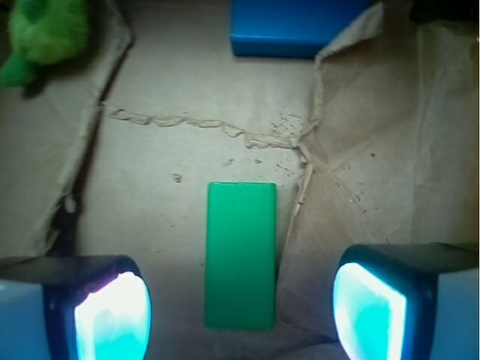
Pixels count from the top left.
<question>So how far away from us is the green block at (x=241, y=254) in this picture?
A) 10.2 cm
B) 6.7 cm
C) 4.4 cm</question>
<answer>A</answer>
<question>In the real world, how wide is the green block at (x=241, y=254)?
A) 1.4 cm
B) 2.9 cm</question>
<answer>B</answer>
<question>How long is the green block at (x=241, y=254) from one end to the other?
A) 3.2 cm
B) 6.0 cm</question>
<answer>B</answer>
